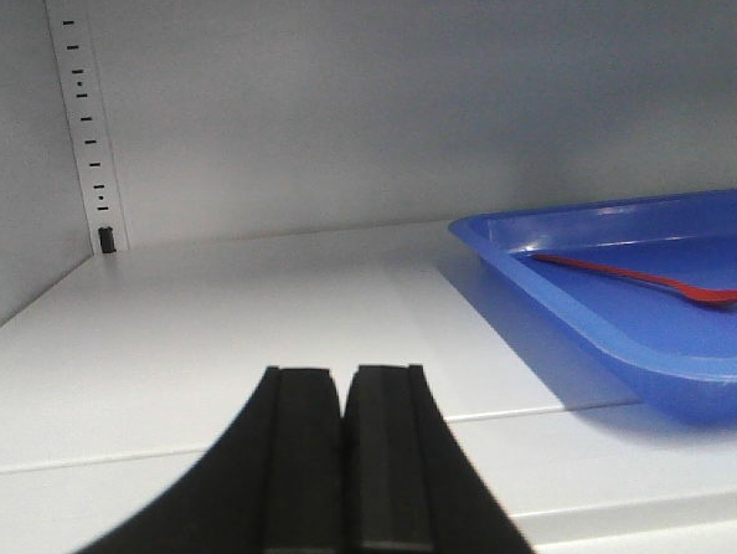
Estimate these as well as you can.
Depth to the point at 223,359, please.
approximately 12.2 in

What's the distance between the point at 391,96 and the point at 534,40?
approximately 5.5 in

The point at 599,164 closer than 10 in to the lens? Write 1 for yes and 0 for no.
0

